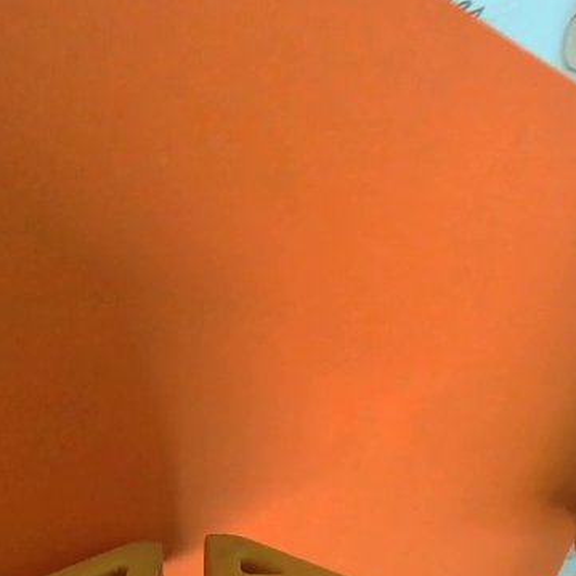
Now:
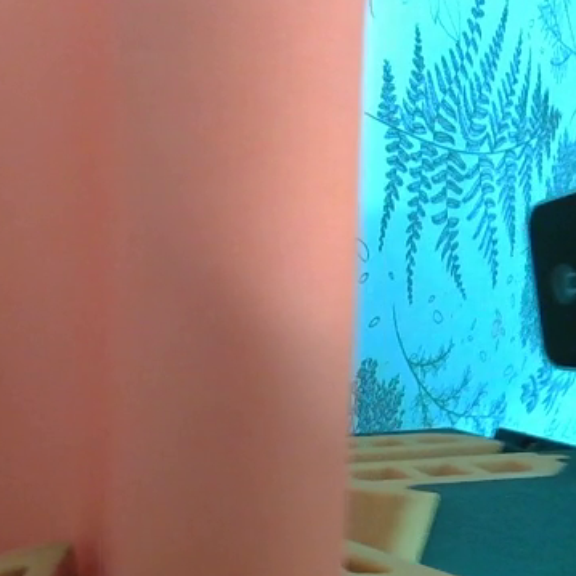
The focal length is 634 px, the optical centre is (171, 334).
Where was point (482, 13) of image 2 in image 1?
out of view
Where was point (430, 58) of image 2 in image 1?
out of view
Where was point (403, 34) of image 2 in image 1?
out of view
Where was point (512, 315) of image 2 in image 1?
out of view
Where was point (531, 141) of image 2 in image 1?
out of view
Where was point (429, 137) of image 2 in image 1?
out of view
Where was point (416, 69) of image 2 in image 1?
out of view
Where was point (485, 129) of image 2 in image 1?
out of view
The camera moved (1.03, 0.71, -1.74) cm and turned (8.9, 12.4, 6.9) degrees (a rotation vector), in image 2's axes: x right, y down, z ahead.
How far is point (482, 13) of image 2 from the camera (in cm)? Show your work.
In image 1: out of view, so can't triangulate
Depth by eye ≈ 19.8 cm
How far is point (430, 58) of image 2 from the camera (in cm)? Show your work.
In image 1: out of view, so can't triangulate
Depth by eye ≈ 17.9 cm
